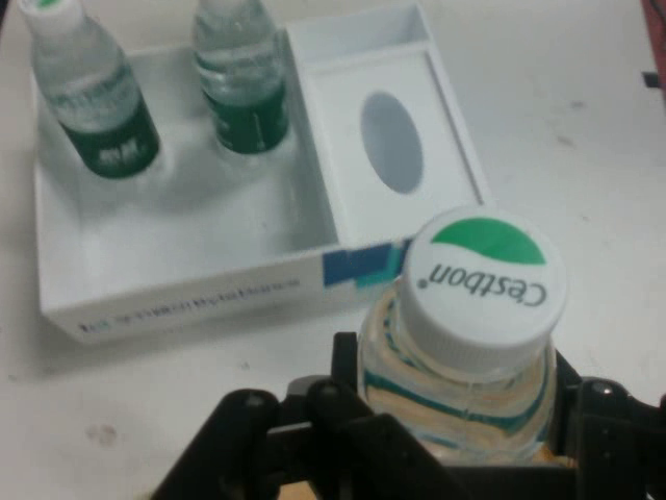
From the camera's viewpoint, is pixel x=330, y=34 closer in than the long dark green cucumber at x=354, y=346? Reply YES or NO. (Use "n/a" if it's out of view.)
n/a
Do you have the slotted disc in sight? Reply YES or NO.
NO
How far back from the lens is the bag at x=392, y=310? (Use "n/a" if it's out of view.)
n/a
